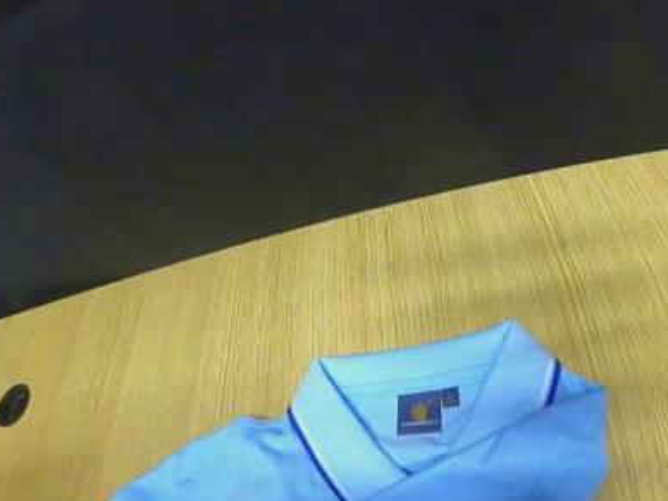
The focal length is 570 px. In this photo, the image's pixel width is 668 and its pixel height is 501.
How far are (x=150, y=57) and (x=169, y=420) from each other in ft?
1.035

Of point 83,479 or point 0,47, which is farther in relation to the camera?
point 83,479

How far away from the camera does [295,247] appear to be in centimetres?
50.7

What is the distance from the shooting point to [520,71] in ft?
1.178

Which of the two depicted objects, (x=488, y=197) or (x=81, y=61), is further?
(x=488, y=197)

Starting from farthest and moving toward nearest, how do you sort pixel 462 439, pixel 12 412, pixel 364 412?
pixel 12 412
pixel 364 412
pixel 462 439

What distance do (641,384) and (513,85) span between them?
0.800ft

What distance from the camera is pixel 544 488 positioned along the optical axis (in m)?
0.259

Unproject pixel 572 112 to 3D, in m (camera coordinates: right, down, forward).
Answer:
(0.184, -0.127, 0.392)

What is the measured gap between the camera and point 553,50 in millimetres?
340

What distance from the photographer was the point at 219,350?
449 mm

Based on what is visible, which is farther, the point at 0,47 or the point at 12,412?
the point at 12,412

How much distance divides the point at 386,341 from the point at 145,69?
27.8cm

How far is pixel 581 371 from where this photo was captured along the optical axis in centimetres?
32.1

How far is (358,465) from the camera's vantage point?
0.320 meters

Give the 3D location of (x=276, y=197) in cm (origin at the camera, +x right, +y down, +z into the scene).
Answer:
(-4.8, -5.2, 46.8)

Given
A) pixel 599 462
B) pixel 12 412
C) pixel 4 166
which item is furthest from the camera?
pixel 12 412

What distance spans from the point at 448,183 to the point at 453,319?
0.147 metres

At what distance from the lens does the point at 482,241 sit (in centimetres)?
43.2

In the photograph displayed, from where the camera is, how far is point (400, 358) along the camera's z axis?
0.371 metres

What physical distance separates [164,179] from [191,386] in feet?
0.643

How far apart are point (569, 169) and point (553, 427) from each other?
0.920 feet

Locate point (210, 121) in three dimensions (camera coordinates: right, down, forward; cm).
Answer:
(-8.7, -11.0, 39.1)
